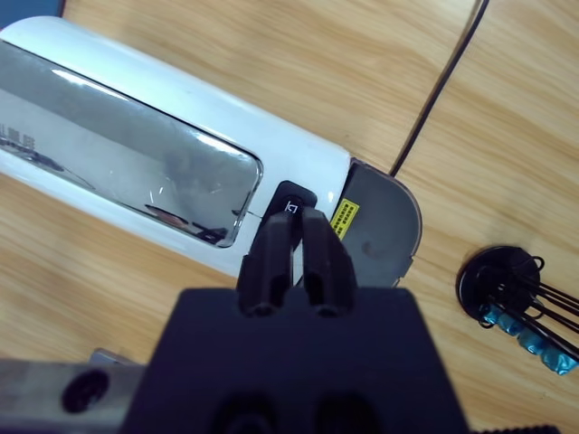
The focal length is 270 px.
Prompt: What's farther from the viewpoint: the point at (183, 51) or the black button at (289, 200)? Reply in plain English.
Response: The point at (183, 51) is farther.

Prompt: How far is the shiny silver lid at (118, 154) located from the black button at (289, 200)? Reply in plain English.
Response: Roughly 84mm in a straight line.

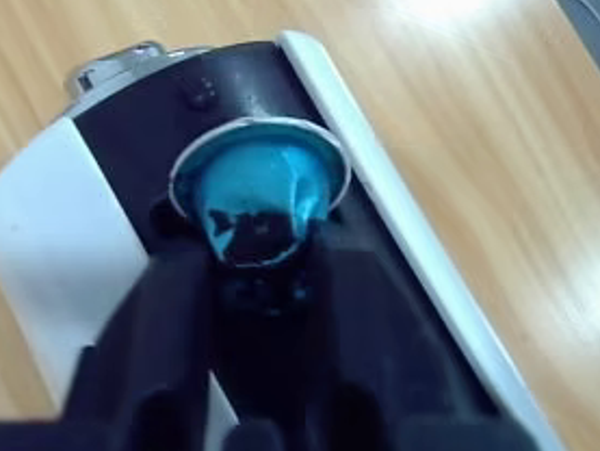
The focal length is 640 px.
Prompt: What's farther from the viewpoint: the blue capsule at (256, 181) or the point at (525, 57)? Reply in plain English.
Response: The point at (525, 57) is farther.

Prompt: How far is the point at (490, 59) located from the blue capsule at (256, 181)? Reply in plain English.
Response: Roughly 376mm in a straight line.

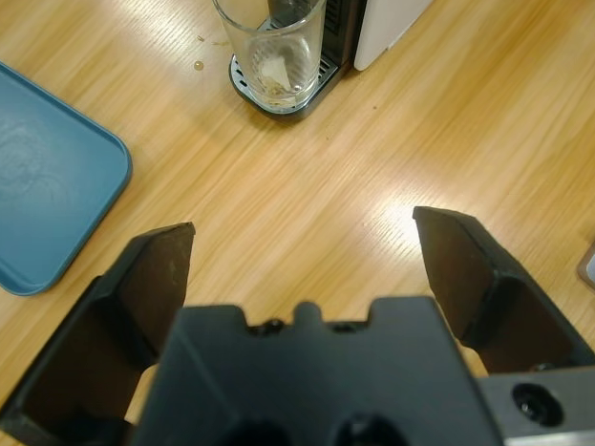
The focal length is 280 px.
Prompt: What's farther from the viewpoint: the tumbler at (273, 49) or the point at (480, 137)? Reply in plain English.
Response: The point at (480, 137) is farther.

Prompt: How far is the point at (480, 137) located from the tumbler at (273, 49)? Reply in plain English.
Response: Roughly 213mm in a straight line.

